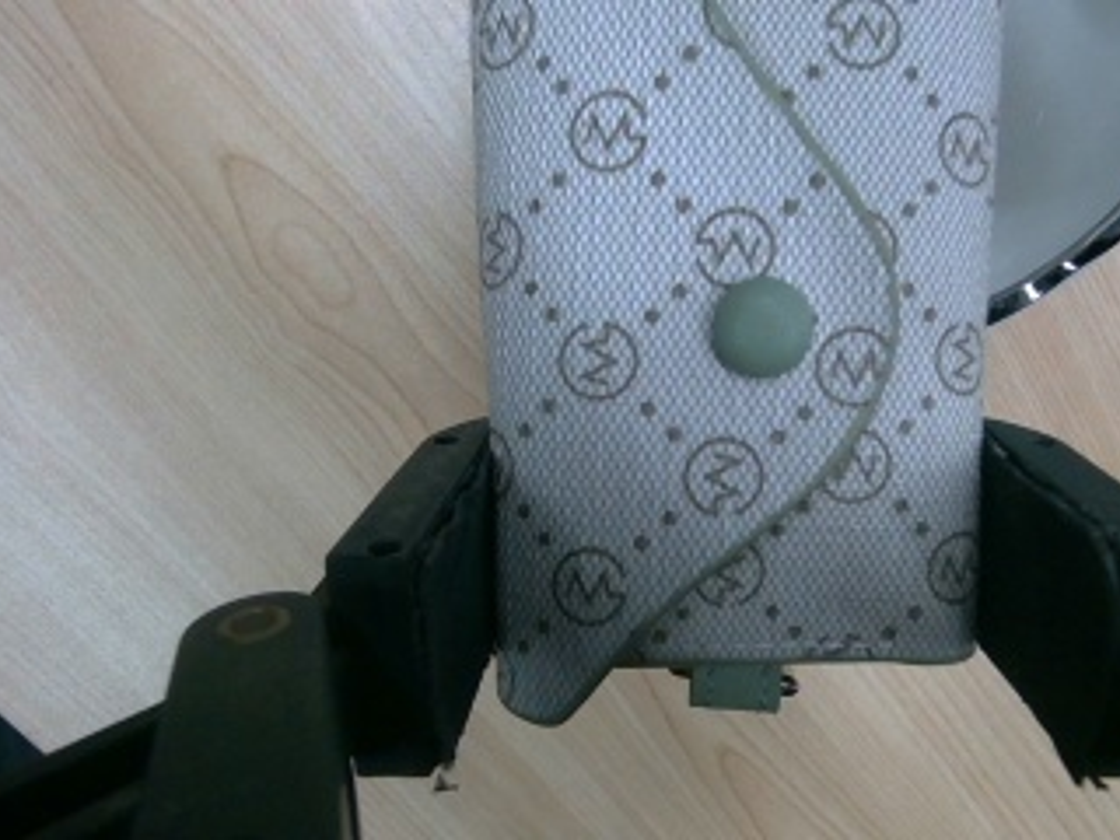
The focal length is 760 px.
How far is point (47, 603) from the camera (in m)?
0.190
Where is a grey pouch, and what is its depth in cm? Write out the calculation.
Location: (736, 330)
Endpoints: (491, 362), (981, 362)
Size in the image = 981 - 491 = 490 px
Actual size: about 5.3 cm
Depth = focal length * actual size / size in the image = 760 * 5.3 / 490 = 8.2 cm
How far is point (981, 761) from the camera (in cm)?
25.8
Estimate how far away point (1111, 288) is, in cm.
24.6
